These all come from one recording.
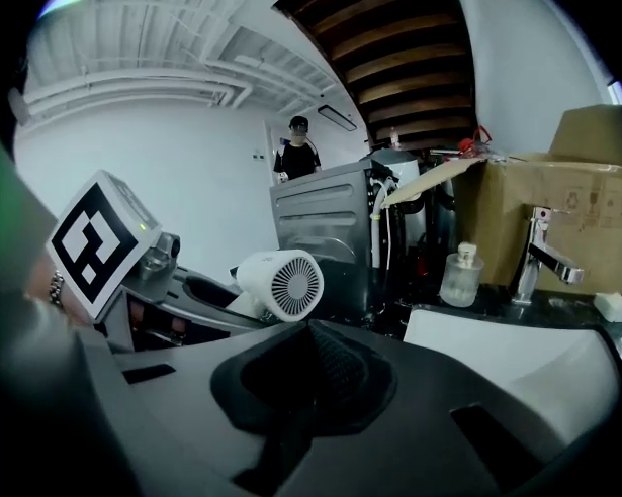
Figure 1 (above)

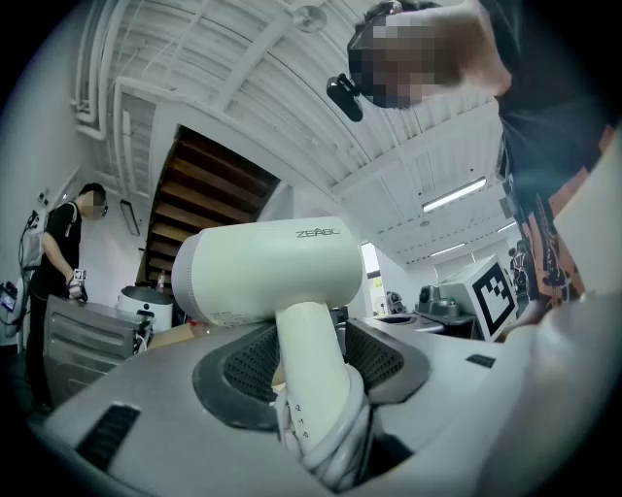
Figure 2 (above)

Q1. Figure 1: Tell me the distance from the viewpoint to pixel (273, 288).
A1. 131 millimeters

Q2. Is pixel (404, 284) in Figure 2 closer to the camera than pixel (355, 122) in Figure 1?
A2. Nope

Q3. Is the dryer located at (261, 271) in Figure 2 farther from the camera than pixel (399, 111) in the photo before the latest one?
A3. Nope

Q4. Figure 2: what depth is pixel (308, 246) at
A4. 87 millimeters

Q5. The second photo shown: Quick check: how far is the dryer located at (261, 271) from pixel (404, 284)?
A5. 6299 millimeters

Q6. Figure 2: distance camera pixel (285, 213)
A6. 1621 millimeters

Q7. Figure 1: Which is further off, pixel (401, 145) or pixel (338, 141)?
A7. Pixel (338, 141)

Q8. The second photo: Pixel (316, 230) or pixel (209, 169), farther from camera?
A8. Pixel (209, 169)

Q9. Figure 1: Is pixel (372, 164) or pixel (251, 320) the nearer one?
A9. Pixel (251, 320)

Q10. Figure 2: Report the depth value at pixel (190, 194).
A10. 1349 millimeters

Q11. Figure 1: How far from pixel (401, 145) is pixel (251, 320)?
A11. 2466 millimeters

